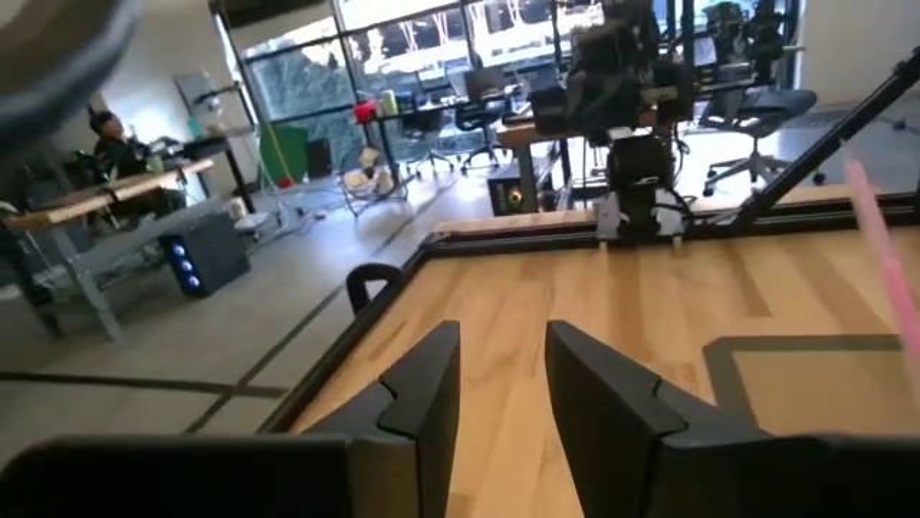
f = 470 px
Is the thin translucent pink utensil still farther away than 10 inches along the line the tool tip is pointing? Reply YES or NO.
NO.

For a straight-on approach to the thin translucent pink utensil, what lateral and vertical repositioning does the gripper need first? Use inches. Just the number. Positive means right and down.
+7.4, -0.1

